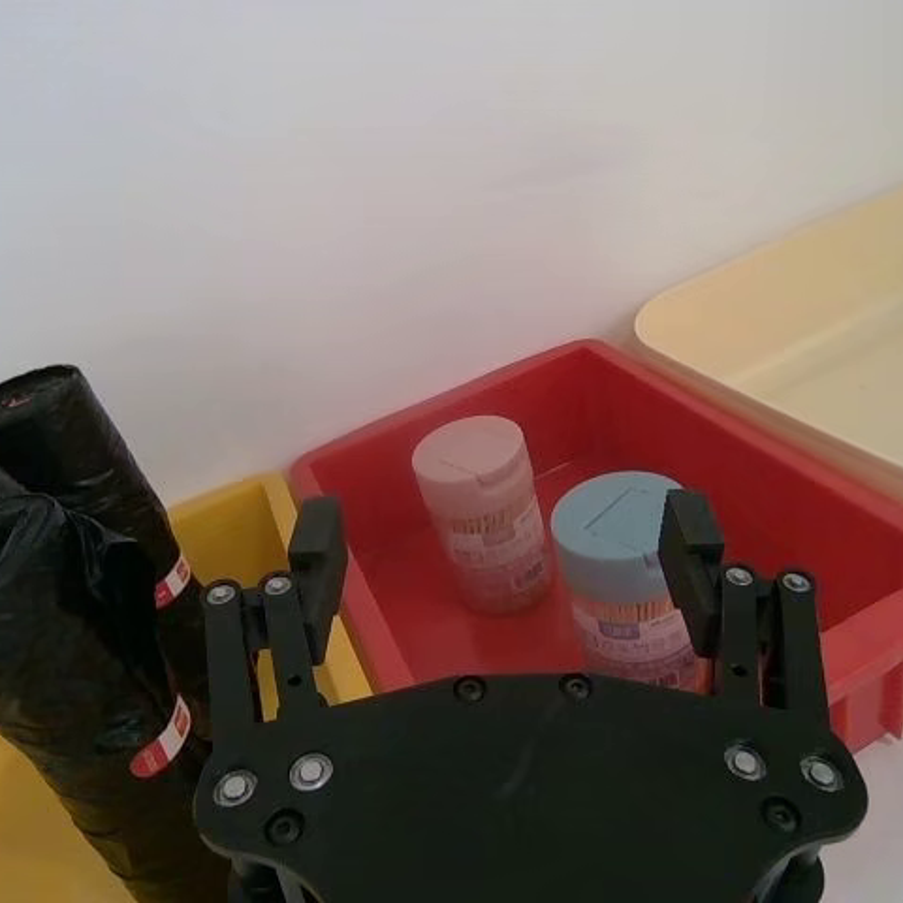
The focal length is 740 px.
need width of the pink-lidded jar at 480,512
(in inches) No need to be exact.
2 in
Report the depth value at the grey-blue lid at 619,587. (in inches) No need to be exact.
10 in
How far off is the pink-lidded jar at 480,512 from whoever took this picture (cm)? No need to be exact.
31 cm
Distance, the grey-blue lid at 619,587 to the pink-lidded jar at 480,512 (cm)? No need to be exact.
8 cm
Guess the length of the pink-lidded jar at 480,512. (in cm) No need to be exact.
9 cm
